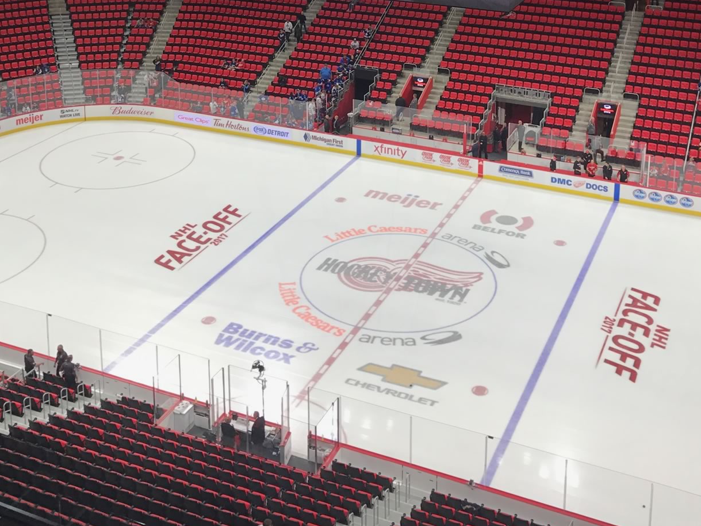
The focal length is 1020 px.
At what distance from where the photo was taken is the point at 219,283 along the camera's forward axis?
76.5 feet

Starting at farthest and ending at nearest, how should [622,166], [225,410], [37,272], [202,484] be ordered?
[622,166] → [37,272] → [225,410] → [202,484]

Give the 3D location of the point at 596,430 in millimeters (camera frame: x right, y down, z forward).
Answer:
(4424, 3008, 18366)

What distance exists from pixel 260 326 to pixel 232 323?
2.03 ft

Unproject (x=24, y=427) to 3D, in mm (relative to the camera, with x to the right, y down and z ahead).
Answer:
(-5283, 2668, 16588)

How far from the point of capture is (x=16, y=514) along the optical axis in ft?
43.5

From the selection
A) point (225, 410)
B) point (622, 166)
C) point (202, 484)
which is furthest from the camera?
point (622, 166)

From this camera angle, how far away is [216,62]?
35.4 m

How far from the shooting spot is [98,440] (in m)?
15.9

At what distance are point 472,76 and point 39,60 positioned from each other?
1486 centimetres

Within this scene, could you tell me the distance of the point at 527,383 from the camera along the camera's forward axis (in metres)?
19.7

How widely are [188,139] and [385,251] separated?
10.1m

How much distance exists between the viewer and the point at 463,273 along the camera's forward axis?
2401 cm

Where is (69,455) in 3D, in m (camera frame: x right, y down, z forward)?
(-4.13, 2.83, 15.06)

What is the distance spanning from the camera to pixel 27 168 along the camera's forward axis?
2975 cm

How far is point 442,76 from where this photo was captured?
3326cm

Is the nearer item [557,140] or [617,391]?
[617,391]

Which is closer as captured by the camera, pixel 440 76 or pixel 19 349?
pixel 19 349

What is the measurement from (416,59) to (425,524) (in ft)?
72.2

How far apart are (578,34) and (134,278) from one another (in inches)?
690

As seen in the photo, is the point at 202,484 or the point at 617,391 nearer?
the point at 202,484

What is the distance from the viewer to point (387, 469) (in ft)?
54.3

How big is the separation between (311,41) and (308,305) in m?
15.7
